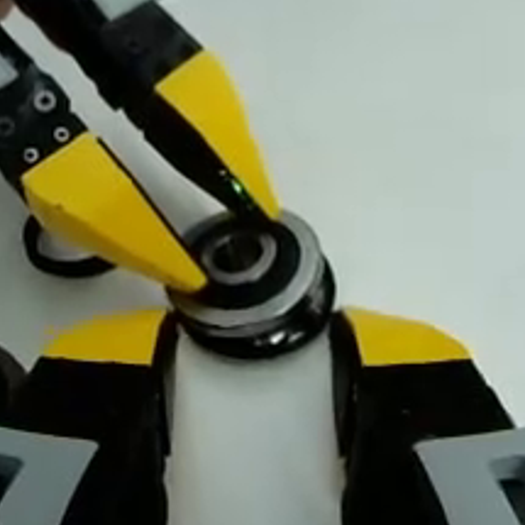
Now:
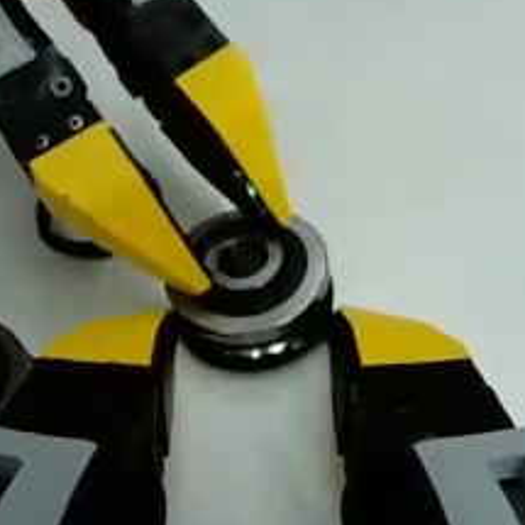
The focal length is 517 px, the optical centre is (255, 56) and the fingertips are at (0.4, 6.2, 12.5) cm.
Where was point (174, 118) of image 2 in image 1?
[156, 125]
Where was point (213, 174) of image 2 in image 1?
[200, 176]
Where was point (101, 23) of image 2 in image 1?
[77, 41]
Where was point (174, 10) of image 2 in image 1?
[147, 22]
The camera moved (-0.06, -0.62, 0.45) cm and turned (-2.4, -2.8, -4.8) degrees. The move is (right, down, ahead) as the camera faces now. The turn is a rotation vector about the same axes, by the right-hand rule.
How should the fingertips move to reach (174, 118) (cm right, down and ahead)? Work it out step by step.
Same point in image 1: (156, 125)
Lens distortion: small
With the camera's turn undone = (156, 125) rotated by (2.4, 2.8, 4.8) degrees = (178, 95)
Parallax in y = 95 - 118 = -23 px
Pixels from centre = 95 - 56 = 39 px
Depth = (focal length × move down - pixels from centre × move ahead) / parallax = (517 × (-0.62) - 39 × 0.45) / (-23) = (-320.54 - 17.55) / (-23) = -338.09 / (-23) = 14.7 cm
Right of the camera = (x - centre x) × depth / focal length = (174 - 255) × 14.7 / 517 = -2.3 cm
Down from the camera = (y - centre y) × depth / focal length = (118 - 56) × 14.7 / 517 = 1.8 cm
Offset = (right, down, depth) - fingertips = (-2.3, 1.8, 14.7) - (0.4, 6.2, 12.5) = (-2.7, -4.4, 2.2) cm
Between the fingers? no
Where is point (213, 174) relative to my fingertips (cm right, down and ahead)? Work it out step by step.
Same point in image 1: (200, 176)
Lens distortion: small
With the camera's turn undone = (200, 176) rotated by (2.4, 2.8, 4.8) degrees = (217, 149)
Parallax in y = 149 - 174 = -25 px
Pixels from centre = 149 - 56 = 93 px
Depth = (focal length × move down - pixels from centre × move ahead) / parallax = (517 × (-0.62) - 93 × 0.45) / (-25) = (-320.54 - 41.85) / (-25) = -362.39 / (-25) = 14.5 cm
Right of the camera = (x - centre x) × depth / focal length = (213 - 255) × 14.5 / 517 = -1.2 cm
Down from the camera = (y - centre y) × depth / focal length = (174 - 56) × 14.5 / 517 = 3.3 cm
Offset = (right, down, depth) - fingertips = (-1.2, 3.3, 14.5) - (0.4, 6.2, 12.5) = (-1.6, -2.9, 2.0) cm
Between the fingers? no
